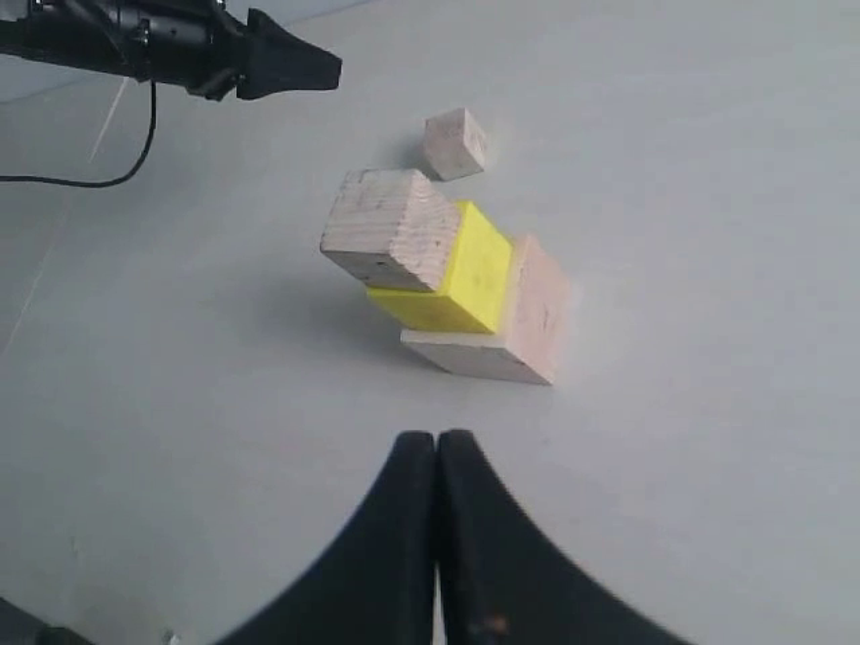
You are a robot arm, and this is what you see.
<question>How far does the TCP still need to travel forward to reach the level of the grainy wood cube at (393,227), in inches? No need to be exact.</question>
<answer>9 inches</answer>
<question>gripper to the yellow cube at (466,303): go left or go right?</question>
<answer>right</answer>
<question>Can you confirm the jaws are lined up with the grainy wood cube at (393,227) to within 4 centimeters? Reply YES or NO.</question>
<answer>YES</answer>
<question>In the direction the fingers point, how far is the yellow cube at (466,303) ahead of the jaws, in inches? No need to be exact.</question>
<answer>10 inches</answer>
